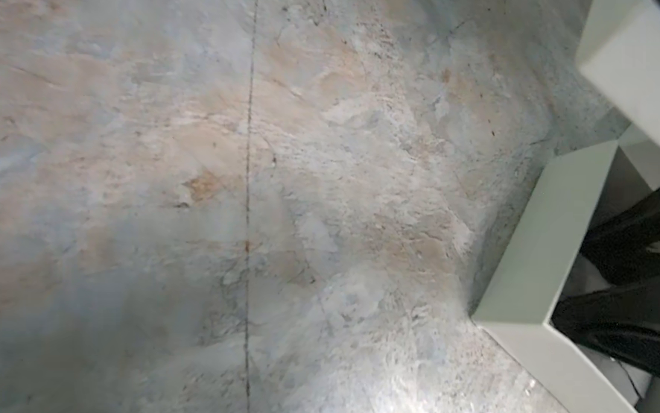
[INFO] proximity winner the spot at [18, 308] vs the spot at [275, 218]: The spot at [18, 308].
[INFO] the spot at [54, 329] observed depth: 12 centimetres.
[INFO] estimated depth of the spot at [307, 182]: 15 centimetres.
[INFO] the spot at [580, 136] camera range: 20 centimetres.
